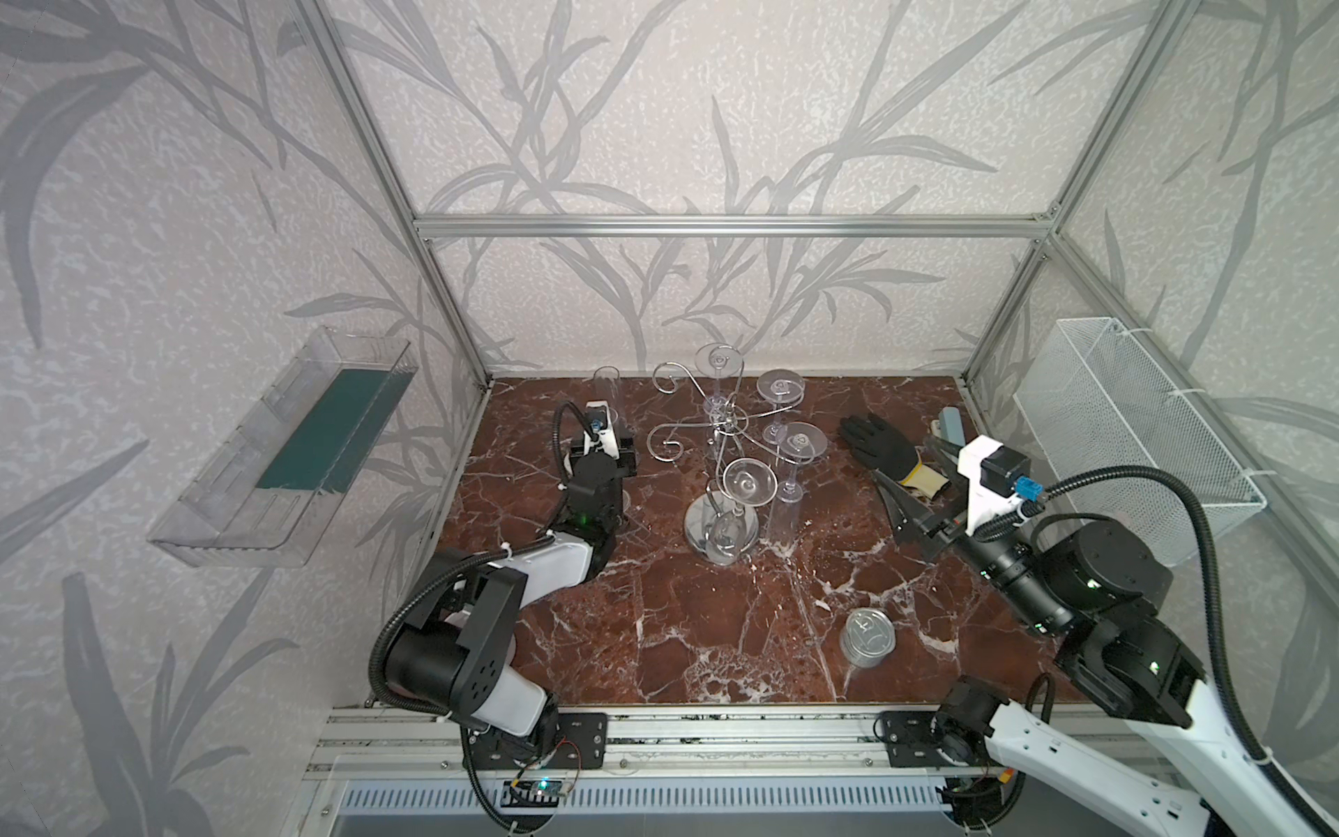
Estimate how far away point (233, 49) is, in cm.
62.2
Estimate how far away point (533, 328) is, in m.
1.173
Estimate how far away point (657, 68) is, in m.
0.792
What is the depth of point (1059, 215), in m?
0.941
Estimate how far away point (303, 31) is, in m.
0.717
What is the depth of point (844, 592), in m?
0.899
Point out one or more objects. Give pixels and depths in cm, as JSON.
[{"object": "green mat in tray", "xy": [344, 424], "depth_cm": 65.6}, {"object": "aluminium frame crossbar", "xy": [422, 228], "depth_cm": 96.1}, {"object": "clear flute glass", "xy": [780, 385], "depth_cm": 77.1}, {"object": "clear flute glass", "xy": [720, 361], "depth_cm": 76.8}]
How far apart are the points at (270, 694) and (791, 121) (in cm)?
112.8
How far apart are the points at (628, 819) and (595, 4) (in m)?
1.137
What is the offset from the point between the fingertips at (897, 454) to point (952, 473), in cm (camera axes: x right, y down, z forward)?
6.2, 2.1, 0.3
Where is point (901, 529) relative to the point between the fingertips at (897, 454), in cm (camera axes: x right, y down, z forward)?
-0.9, 7.5, -3.4
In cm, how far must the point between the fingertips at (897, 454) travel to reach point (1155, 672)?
27.0
